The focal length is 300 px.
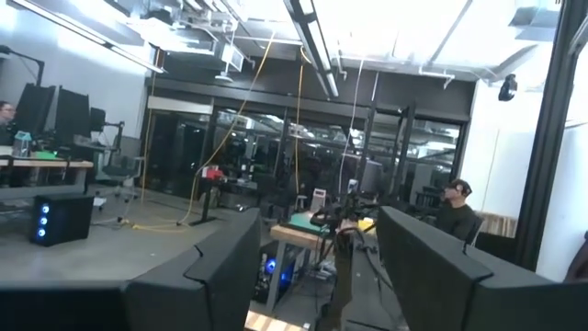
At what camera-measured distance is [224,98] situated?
563.1 centimetres

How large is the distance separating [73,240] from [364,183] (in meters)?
3.596

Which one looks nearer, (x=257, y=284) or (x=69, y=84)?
(x=257, y=284)

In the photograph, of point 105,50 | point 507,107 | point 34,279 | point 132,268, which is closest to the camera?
point 34,279

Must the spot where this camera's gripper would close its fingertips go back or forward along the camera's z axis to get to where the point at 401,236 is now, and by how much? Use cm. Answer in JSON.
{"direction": "back", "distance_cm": 2.3}

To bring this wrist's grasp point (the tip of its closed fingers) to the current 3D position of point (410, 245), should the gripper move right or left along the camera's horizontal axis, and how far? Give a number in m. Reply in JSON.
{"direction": "right", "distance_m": 0.021}

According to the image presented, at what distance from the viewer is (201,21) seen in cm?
437.1

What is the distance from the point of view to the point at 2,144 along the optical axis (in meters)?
3.082

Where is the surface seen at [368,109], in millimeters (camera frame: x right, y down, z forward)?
(1194, -957, 4872)

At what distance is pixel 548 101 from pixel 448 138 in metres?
4.351

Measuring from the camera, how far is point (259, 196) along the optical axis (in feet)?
18.006

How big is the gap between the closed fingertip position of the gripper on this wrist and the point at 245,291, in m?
0.039

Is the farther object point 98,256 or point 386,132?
point 386,132

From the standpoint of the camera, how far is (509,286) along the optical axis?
5.3 centimetres

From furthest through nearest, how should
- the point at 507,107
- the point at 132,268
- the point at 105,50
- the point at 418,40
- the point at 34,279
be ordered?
1. the point at 105,50
2. the point at 507,107
3. the point at 418,40
4. the point at 132,268
5. the point at 34,279

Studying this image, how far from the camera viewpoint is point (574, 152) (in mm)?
3585

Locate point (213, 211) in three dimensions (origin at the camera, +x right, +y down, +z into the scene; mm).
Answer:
(-1608, 851, 5805)

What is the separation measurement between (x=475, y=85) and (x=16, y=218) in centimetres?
661.6

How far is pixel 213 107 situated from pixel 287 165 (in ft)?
6.024

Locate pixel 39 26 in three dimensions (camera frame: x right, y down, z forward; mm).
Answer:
(-3494, -1931, 4005)

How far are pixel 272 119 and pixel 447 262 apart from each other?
5411 mm

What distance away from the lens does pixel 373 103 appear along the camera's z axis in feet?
15.975

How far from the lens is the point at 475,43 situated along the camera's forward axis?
3561 millimetres

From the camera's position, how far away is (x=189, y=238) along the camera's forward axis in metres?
4.531

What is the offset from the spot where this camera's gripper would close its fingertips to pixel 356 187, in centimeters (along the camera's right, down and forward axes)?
(69.5, 20.2, 339.2)

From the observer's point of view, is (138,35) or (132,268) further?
(138,35)

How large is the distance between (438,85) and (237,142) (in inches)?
139.47
